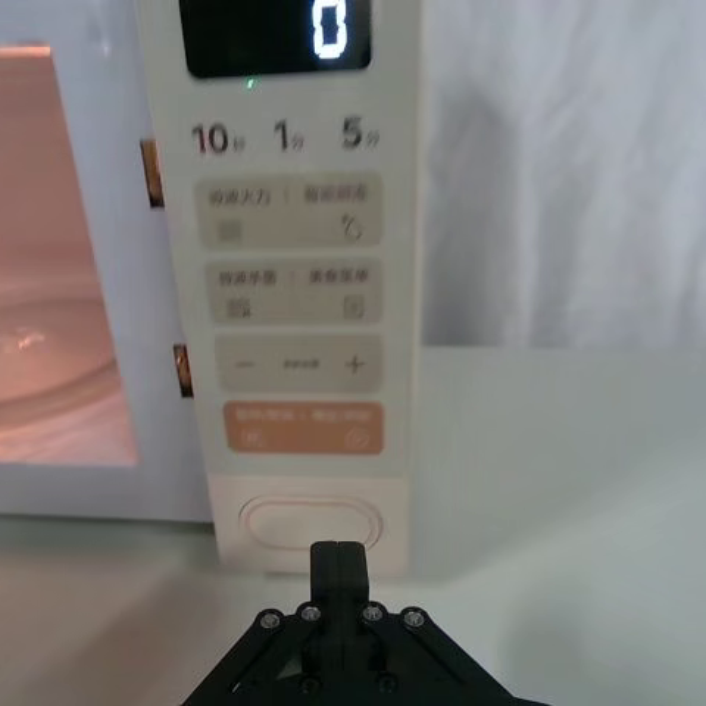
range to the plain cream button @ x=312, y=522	235 millimetres.
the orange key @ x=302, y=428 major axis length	59 millimetres.
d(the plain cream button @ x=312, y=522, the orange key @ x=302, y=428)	46 millimetres.
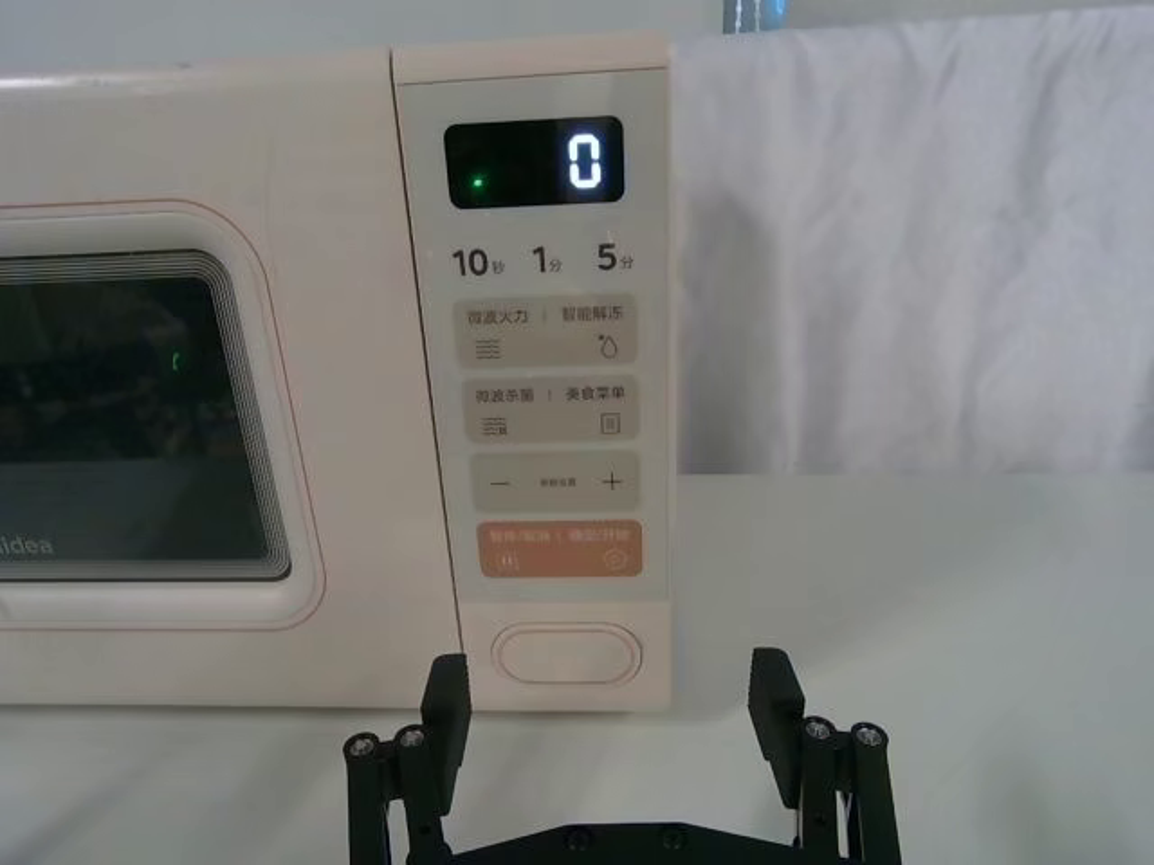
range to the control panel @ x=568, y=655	273 millimetres.
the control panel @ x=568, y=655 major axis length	236 millimetres.
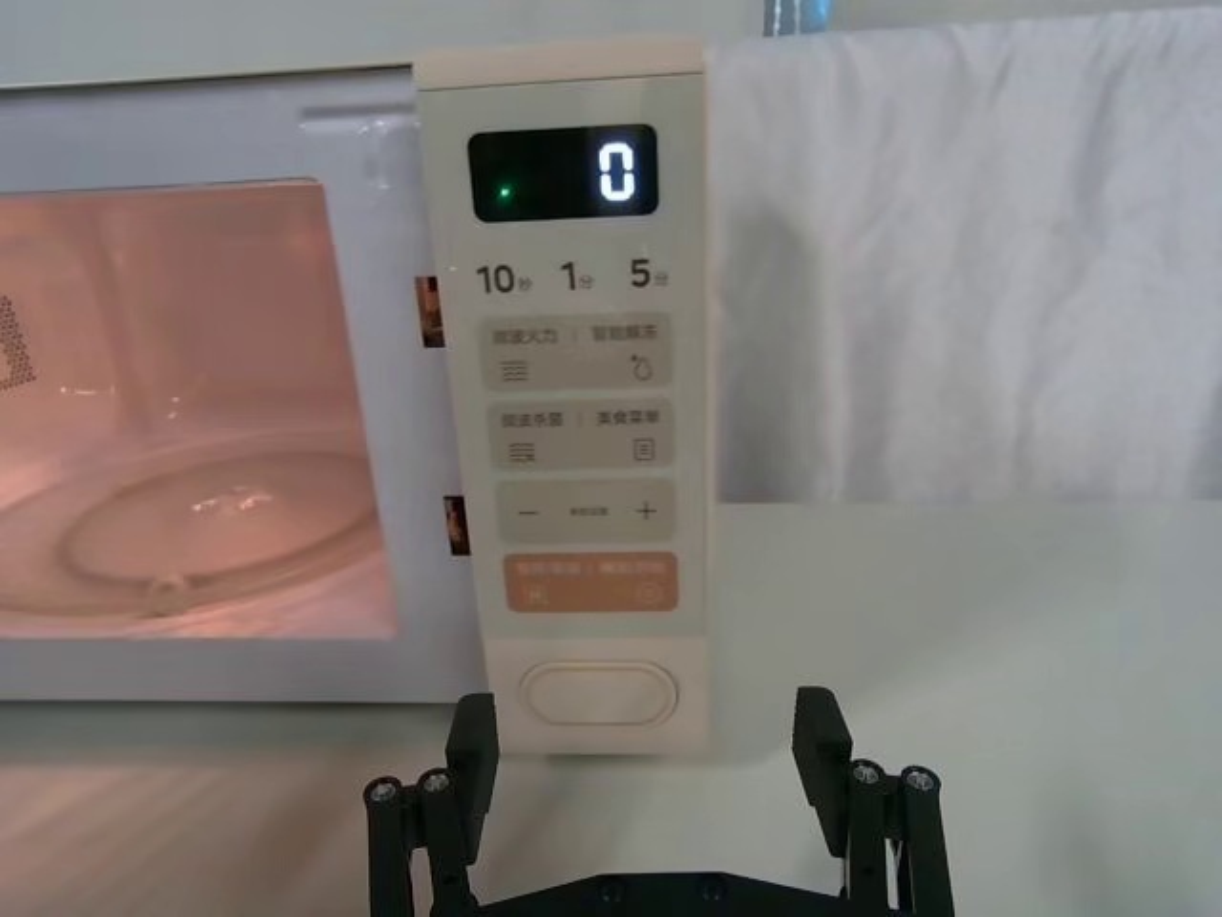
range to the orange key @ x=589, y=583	256 millimetres.
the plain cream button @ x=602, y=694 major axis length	56 millimetres.
